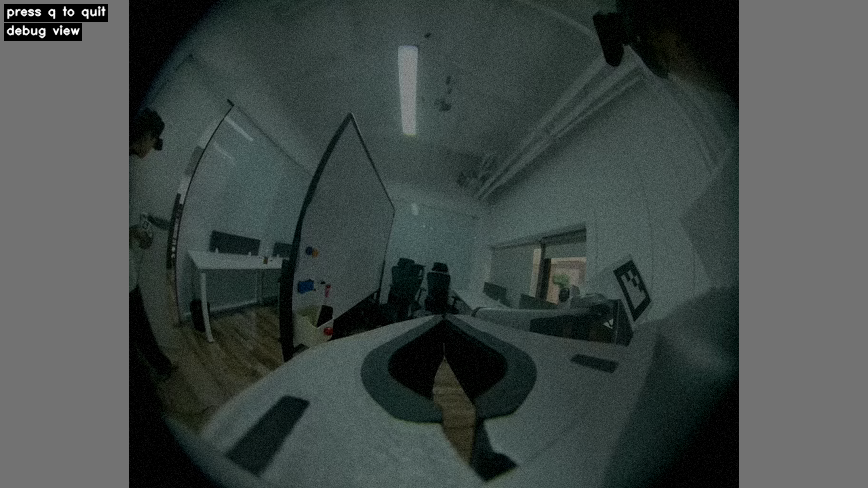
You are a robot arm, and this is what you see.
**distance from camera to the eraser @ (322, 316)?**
Depth: 0.40 metres.

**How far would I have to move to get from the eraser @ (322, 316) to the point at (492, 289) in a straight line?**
roughly 2.49 metres

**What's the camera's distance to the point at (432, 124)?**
Around 2.22 metres.

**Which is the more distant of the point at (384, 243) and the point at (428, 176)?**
My answer is the point at (428, 176).

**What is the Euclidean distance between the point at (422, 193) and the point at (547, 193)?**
My estimate is 2.41 metres.

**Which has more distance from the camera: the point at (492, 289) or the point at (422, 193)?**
Farther: the point at (422, 193)

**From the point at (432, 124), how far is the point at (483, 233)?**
Around 2.47 metres, point to point.

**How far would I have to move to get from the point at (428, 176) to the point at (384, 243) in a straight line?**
Estimated: 2.35 metres.

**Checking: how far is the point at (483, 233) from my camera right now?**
It's 3.20 metres away.

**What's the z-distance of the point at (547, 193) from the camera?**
Roughly 1.68 metres from the viewpoint.

